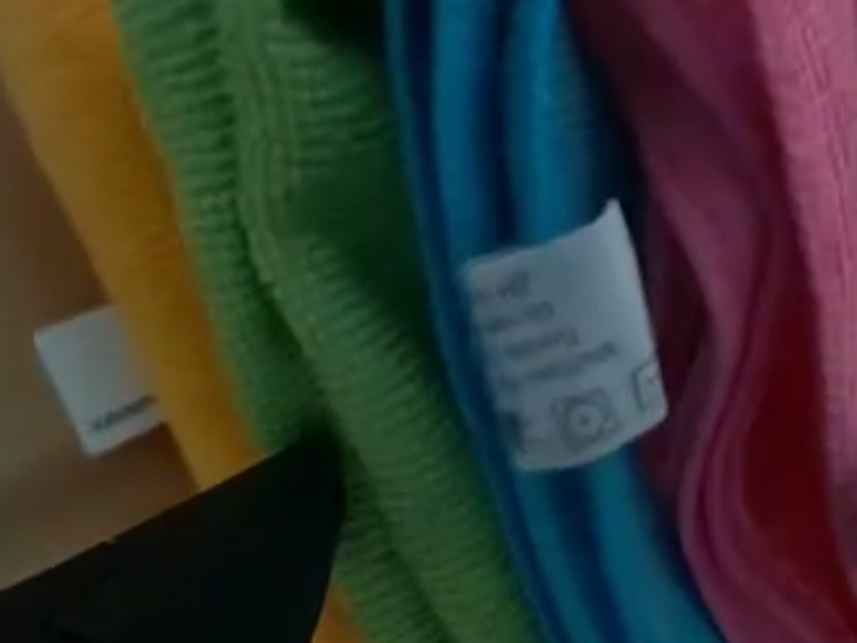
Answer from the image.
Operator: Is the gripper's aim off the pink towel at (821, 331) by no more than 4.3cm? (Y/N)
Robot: Y
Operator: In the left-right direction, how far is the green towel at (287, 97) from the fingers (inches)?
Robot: Left 1.4in
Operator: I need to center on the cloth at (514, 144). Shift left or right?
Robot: Left
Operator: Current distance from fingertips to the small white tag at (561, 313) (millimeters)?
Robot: About 31mm
